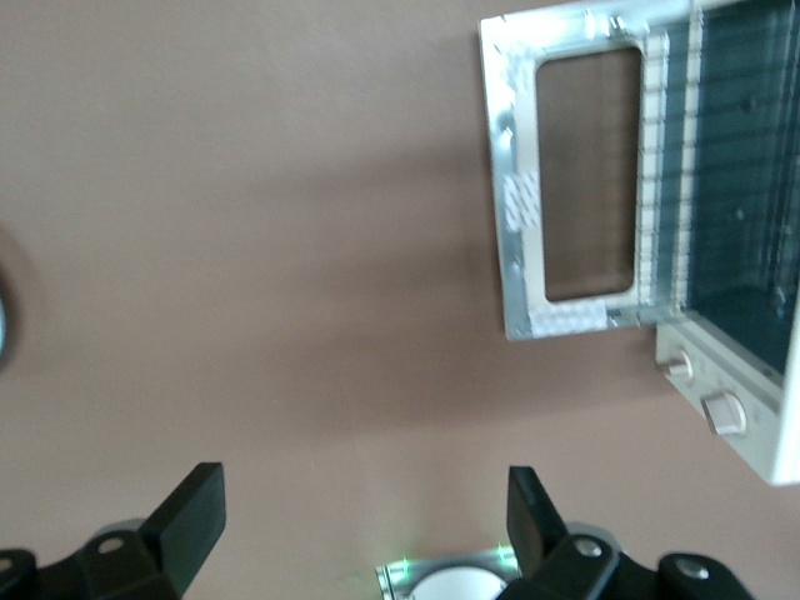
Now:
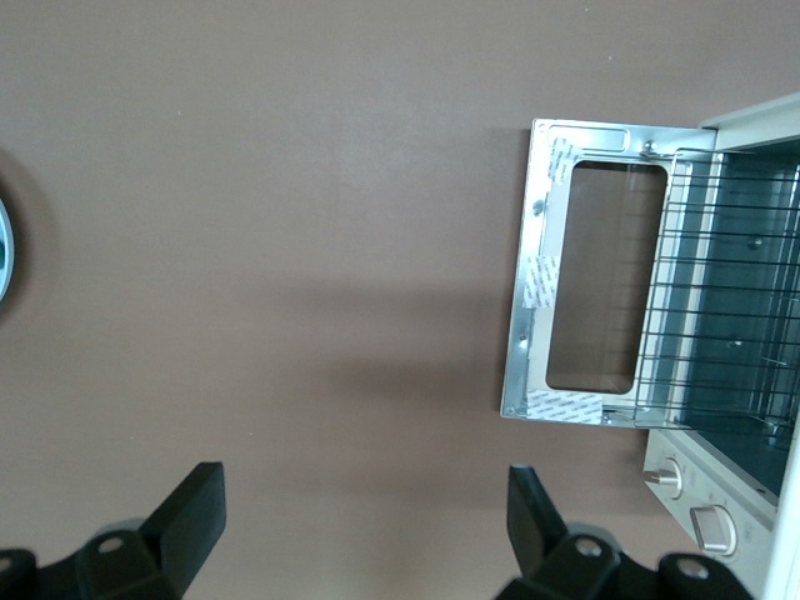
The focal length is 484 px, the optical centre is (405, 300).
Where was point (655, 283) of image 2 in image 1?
[642, 177]
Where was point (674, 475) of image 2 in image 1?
[684, 364]
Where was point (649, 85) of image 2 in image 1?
out of view
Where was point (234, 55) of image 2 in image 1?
[138, 27]
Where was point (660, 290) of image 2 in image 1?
[649, 184]
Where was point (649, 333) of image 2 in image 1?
[643, 230]
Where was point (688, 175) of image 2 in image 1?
[664, 50]
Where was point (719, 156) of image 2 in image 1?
[698, 18]
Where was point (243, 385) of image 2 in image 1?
[254, 361]
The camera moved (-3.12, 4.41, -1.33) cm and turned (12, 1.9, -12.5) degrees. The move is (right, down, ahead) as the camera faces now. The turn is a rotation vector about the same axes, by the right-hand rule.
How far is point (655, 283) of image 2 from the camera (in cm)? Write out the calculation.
Same point in image 1: (642, 177)
Lens distortion: small
With the camera's turn undone = (642, 177) rotated by (-12, -1.9, 12.5) degrees = (628, 331)
Disparity in y = 331 - 283 = 48 px
Pixels from centre = 331 - 300 = 31 px
Depth = (focal length * move down - pixels from centre * move ahead) / disparity = (484 * 4.41 - 31 * (-1.33)) / 48 = (2134.44 - (-41.23)) / 48 = 2175.67 / 48 = 45.3 cm
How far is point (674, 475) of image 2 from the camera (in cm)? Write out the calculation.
Same point in image 1: (684, 364)
Lens distortion: small
With the camera's turn undone = (684, 364) rotated by (-12, -1.9, 12.5) degrees = (648, 530)
Disparity in y = 530 - 475 = 55 px
Pixels from centre = 530 - 300 = 230 px
Depth = (focal length * move down - pixels from centre * move ahead) / disparity = (484 * 4.41 - 230 * (-1.33)) / 55 = (2134.44 - (-305.9)) / 55 = 2440.34 / 55 = 44.4 cm
